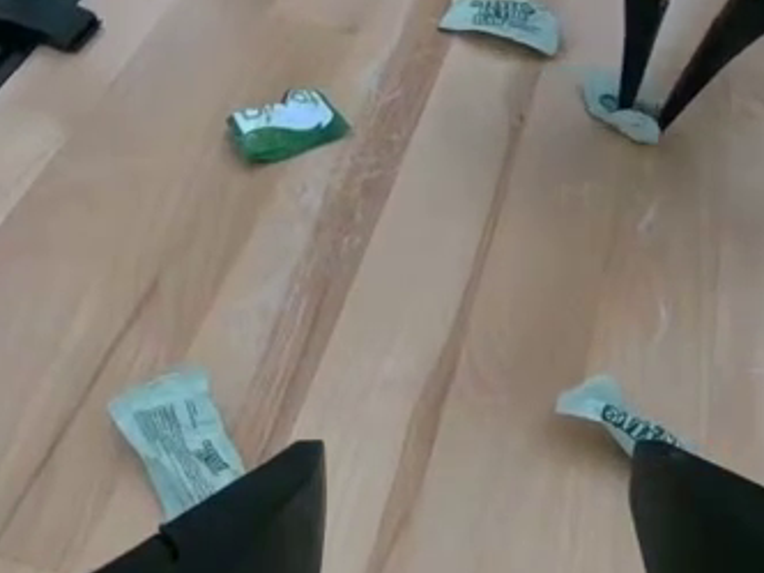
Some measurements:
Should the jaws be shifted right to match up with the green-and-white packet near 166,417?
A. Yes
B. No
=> B
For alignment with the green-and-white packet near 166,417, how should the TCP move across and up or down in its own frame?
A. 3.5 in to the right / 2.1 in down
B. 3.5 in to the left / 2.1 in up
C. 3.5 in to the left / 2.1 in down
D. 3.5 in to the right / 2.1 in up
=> C
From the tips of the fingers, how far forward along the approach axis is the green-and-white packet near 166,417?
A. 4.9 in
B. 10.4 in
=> A
